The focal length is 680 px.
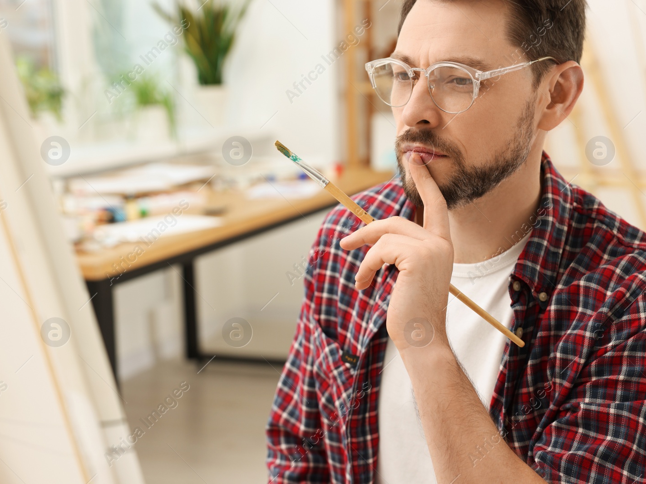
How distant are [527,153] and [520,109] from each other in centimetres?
8

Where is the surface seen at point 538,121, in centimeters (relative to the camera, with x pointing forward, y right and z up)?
(105, 34, 19)

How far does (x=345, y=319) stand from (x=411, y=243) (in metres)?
0.30

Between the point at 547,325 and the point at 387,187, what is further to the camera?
the point at 387,187

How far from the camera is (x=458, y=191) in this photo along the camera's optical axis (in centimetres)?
98

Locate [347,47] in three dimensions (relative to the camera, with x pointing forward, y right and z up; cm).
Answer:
(397, 14, 114)

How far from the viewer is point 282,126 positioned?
4100 mm

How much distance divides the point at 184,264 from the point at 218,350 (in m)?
0.49

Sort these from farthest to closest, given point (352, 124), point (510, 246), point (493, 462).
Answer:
point (352, 124)
point (510, 246)
point (493, 462)

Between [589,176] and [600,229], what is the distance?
1.19 metres

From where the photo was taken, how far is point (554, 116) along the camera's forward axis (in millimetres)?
1063

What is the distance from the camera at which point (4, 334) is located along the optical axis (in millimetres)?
1076

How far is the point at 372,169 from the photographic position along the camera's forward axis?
156 inches

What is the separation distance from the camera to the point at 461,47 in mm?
937

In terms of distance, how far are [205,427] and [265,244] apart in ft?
5.13

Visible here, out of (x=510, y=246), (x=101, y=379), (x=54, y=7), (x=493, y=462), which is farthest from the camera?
(x=54, y=7)

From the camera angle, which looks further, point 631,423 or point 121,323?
point 121,323

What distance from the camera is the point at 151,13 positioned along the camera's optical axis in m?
3.63

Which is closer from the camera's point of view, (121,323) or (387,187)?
(387,187)

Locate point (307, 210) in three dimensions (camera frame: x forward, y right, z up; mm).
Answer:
(2758, -65, 130)

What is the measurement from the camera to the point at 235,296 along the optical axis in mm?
4188

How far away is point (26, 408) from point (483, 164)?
819 mm

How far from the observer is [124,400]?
2966mm
